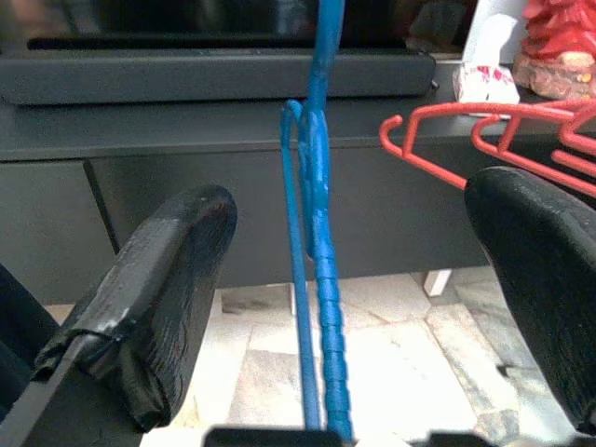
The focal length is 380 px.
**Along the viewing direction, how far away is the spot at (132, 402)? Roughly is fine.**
6cm

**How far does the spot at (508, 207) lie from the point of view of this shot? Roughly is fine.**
9cm

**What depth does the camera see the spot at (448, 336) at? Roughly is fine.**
98cm

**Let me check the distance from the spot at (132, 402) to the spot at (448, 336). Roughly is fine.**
104cm

